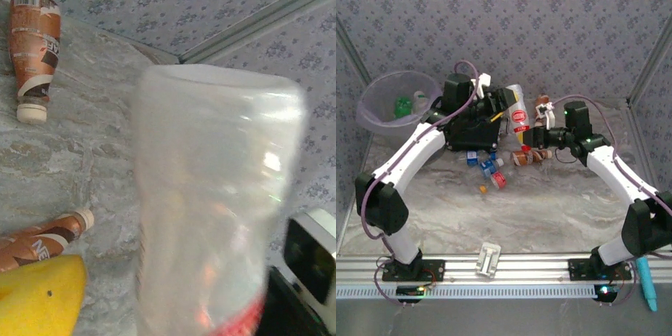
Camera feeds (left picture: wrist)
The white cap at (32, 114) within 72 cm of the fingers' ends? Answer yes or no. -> Yes
